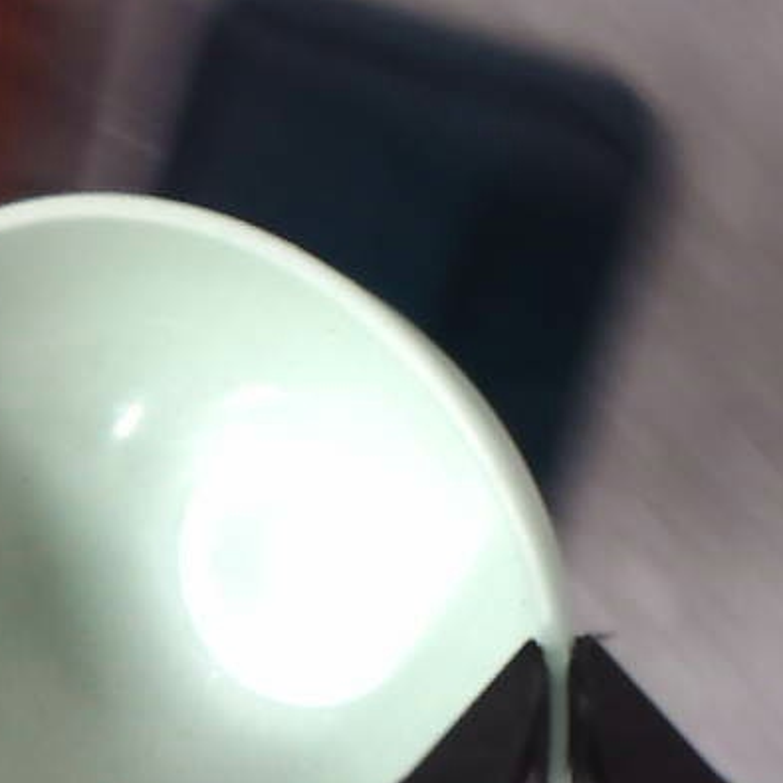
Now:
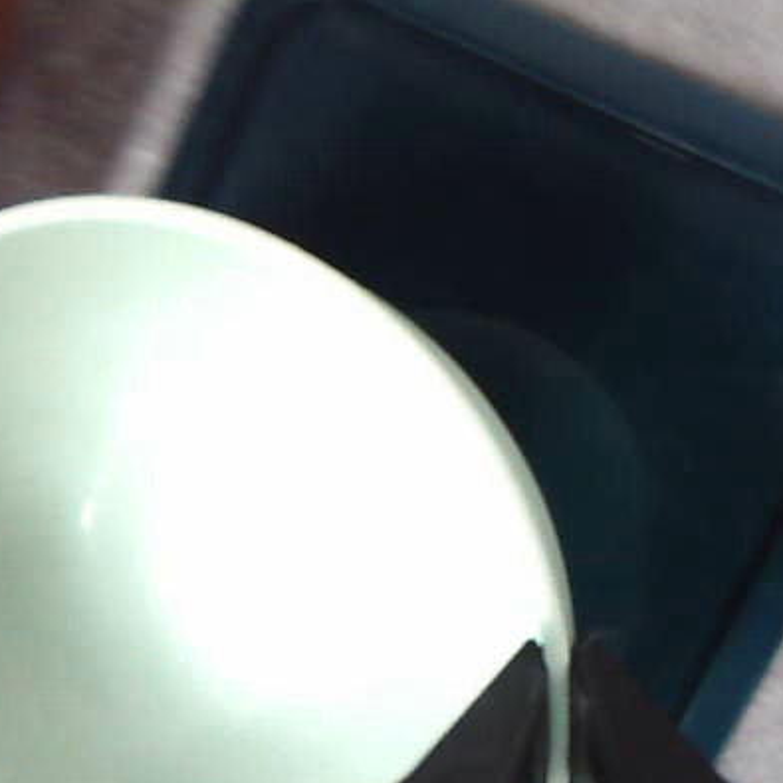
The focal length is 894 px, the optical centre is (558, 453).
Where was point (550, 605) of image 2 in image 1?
moved
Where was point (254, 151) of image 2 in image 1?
[243, 148]
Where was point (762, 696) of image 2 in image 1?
[597, 472]
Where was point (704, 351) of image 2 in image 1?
[539, 243]
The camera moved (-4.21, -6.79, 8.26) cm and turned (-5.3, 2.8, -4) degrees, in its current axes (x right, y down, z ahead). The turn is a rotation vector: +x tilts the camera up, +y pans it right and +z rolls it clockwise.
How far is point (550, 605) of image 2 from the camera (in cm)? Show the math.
Same point in image 1: it moved, so can't triangulate
Depth ~ 11.4 cm
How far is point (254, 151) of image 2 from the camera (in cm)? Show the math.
Same point in image 1: (243, 148)
Lens distortion: small
With the camera's turn undone = (243, 148) rotated by (5.3, -2.8, 4) degrees = (206, 21)
Disparity in y = 21 - 151 = -130 px
Pixels from centre = 21 - 453 = -432 px
Depth = (focal length * move down - pixels from centre * move ahead) / disparity = (894 * (-6.79) - (-432) * 8.26) / (-130) = (-6070.26 - (-3568.32)) / (-130) = -2501.94 / (-130) = 19.2 cm
